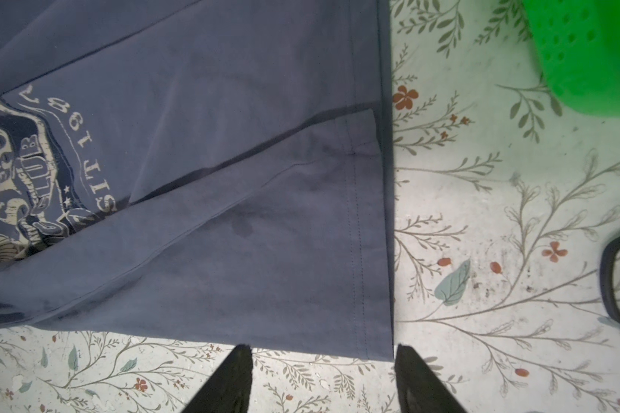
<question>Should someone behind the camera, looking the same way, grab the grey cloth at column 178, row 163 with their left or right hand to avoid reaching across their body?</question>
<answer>left</answer>
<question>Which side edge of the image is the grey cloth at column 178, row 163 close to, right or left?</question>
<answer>left</answer>
